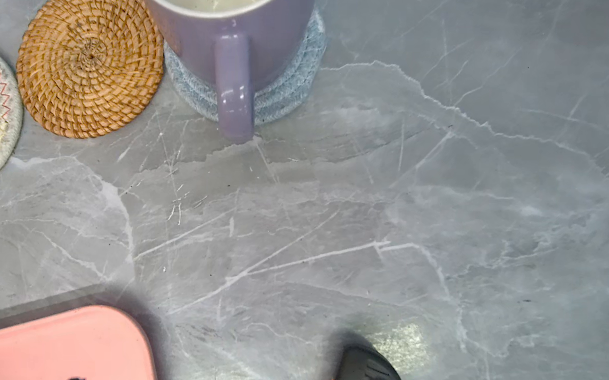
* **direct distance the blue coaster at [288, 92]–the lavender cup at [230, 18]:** 89 millimetres.
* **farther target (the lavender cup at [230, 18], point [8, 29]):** Point [8, 29].
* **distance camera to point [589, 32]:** 249 millimetres.
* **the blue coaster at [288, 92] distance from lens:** 220 millimetres.
